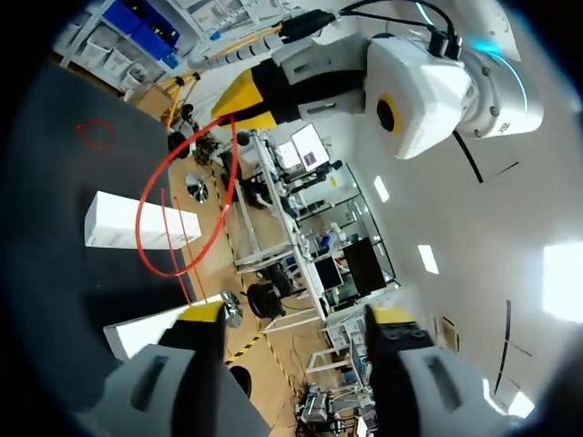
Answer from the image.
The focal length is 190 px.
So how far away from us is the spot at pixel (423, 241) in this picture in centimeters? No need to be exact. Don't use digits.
three hundred six centimetres

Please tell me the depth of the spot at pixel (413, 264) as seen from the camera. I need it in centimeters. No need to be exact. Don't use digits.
three hundred ninety-six centimetres

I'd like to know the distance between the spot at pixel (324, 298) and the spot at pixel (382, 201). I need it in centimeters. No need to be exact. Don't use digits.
three hundred ninety-two centimetres

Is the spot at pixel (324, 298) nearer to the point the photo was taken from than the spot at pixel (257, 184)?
yes

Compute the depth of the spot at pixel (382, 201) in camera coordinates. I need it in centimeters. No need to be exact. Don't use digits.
five hundred one centimetres

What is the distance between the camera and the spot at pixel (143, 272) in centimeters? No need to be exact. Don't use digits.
thirty-two centimetres

